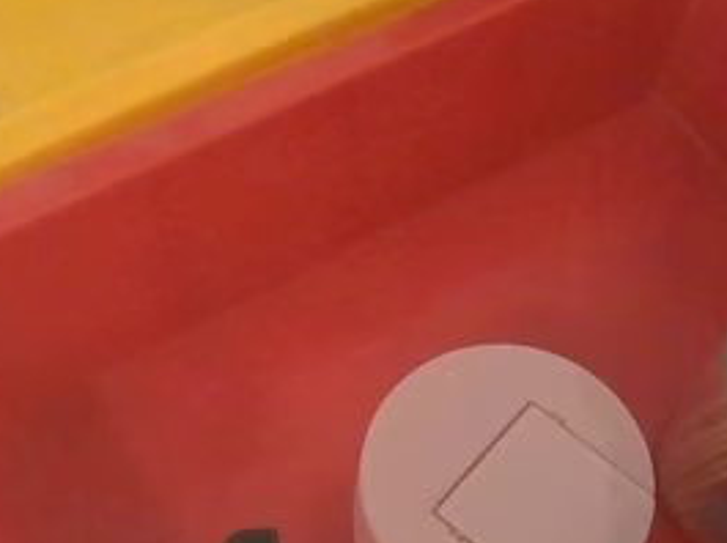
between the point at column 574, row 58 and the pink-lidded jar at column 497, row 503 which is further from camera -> The point at column 574, row 58
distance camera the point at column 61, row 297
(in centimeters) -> 23.6 centimeters
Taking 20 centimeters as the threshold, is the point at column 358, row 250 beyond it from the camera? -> Yes
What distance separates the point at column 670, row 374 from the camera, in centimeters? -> 27.0 centimeters
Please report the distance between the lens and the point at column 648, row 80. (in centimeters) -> 30.4 centimeters
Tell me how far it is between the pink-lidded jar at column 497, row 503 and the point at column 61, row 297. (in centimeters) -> 11.2 centimeters
